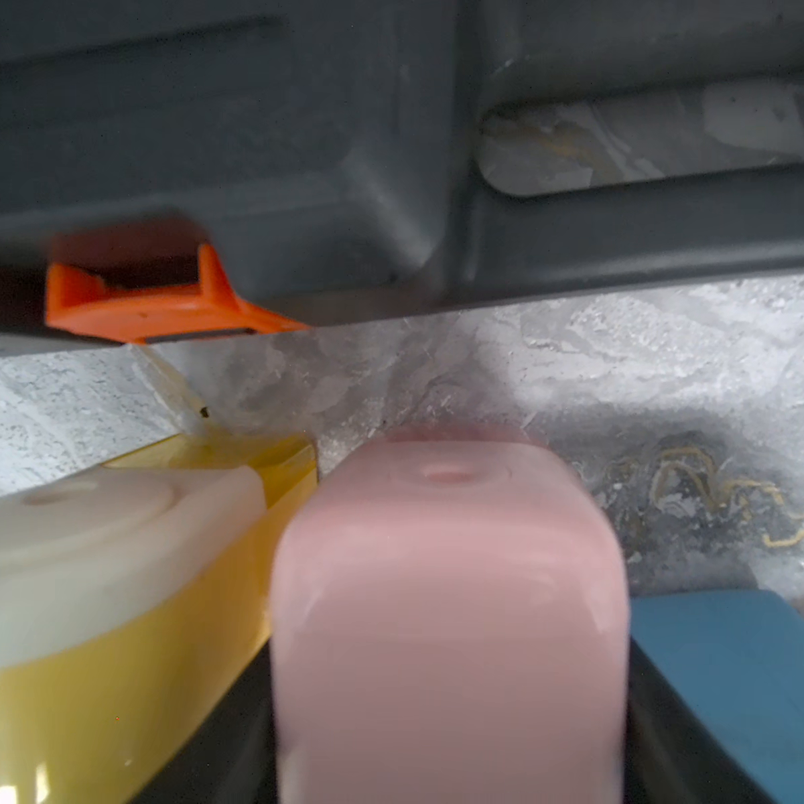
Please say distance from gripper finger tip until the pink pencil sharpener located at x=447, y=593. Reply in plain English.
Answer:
Straight-line range from the fingertips to the pink pencil sharpener located at x=447, y=593: 1.5 in.
